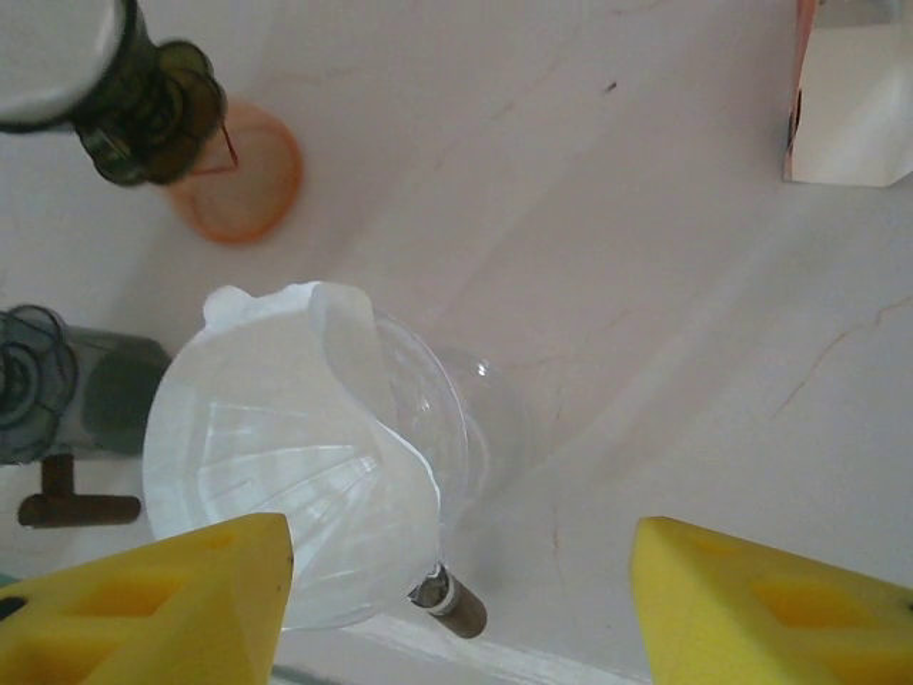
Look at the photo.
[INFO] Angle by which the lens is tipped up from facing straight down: 15 deg
